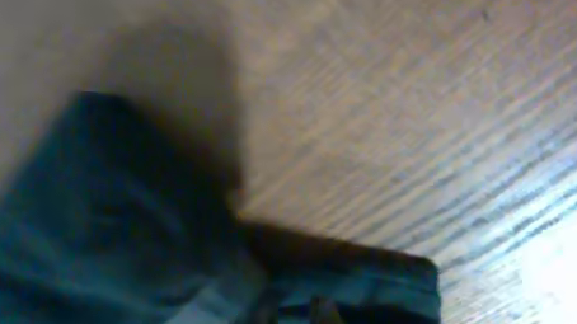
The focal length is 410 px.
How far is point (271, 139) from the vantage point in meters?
0.133

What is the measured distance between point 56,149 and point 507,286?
0.147 m

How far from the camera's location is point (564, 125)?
0.118 metres

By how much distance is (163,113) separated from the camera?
0.138 meters

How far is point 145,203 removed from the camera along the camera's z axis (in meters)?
0.122

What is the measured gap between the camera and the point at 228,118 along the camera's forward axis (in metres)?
0.134

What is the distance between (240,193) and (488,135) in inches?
3.09

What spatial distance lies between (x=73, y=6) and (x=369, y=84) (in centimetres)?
10.0

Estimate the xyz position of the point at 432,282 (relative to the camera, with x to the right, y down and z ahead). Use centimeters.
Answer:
(4.6, 3.9, 13.2)

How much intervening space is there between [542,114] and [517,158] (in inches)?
0.53

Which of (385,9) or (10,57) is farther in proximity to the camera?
(10,57)

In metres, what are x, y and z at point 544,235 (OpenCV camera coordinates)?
(0.077, 0.022, 0.125)

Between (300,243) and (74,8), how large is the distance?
10.9 cm

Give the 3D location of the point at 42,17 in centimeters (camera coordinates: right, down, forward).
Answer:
(-8.4, -4.9, 13.8)

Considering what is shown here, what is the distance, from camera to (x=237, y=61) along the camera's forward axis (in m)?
0.130

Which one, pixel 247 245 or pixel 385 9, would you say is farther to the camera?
pixel 247 245

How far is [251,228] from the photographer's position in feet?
0.461

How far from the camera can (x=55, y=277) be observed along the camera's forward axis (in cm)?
12.3

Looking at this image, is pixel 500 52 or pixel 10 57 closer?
pixel 500 52

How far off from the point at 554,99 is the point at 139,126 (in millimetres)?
124

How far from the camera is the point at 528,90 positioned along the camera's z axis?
11.8 centimetres
